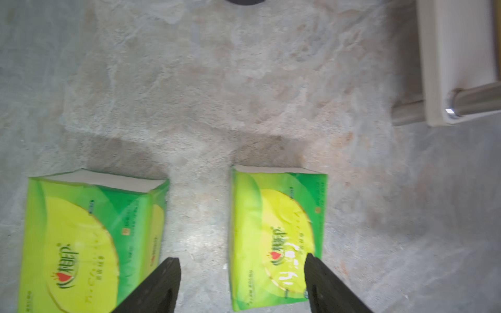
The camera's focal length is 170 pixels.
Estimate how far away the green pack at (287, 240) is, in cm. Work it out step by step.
True span ≈ 9.2 cm
Edge pixels: (231, 237), (322, 242)
Apparent span = √((322 − 231)² + (242 − 237)²) = 91 px
Depth = focal length × true span / apparent span = 170 × 9.2 / 91 = 17.2 cm
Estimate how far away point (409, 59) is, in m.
0.25
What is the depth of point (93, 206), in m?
0.14
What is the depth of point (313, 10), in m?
0.22
